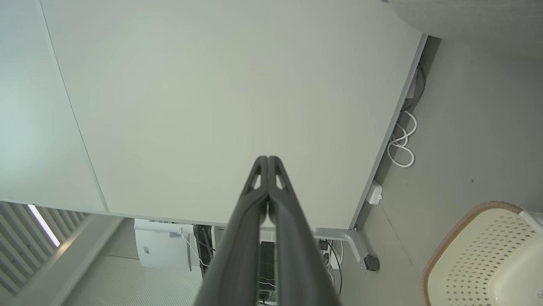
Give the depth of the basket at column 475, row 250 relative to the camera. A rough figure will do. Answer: about 37 centimeters
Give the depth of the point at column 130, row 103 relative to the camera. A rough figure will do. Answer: about 69 centimeters
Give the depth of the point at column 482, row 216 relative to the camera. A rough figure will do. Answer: about 33 centimeters
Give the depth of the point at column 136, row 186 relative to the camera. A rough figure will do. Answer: about 88 centimeters
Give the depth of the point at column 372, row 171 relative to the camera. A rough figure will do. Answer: about 82 centimeters
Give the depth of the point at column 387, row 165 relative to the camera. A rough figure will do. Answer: about 85 centimeters
